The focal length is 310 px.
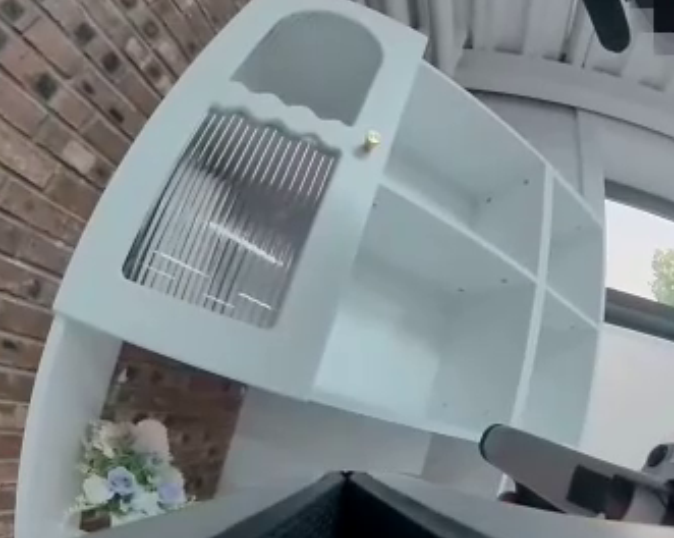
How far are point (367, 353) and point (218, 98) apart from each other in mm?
534

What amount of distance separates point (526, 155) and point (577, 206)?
0.688 ft

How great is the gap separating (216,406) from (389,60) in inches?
39.75

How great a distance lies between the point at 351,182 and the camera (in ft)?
1.298

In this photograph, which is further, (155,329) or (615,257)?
(615,257)

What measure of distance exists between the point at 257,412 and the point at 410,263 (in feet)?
2.508

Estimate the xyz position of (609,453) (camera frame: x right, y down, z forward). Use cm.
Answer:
(118.6, 75.6, 89.1)

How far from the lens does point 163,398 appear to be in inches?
27.32

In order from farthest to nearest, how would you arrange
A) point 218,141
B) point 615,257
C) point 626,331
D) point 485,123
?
point 615,257 → point 626,331 → point 485,123 → point 218,141

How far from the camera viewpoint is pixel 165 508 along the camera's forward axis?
35.8 cm

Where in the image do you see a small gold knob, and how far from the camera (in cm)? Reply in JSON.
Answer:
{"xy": [367, 145], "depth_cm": 40.8}

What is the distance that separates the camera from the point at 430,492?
0.079m

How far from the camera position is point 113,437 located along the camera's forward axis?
381mm

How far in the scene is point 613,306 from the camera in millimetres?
1040

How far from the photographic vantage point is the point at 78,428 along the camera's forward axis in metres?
0.348

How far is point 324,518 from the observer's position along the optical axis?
0.258ft

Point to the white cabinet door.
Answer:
[237, 194]

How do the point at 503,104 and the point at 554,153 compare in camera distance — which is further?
the point at 503,104

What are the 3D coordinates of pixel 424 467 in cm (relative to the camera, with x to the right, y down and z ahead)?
(20.0, 45.2, 59.5)
